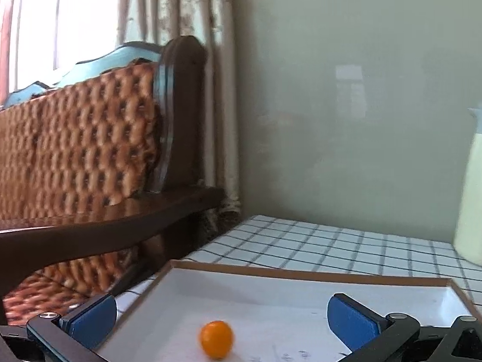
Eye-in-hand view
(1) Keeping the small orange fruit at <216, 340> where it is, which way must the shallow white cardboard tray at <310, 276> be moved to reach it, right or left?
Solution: left
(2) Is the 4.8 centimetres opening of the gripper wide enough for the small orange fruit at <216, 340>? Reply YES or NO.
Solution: YES
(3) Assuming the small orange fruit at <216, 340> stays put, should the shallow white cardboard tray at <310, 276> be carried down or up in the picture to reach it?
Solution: down
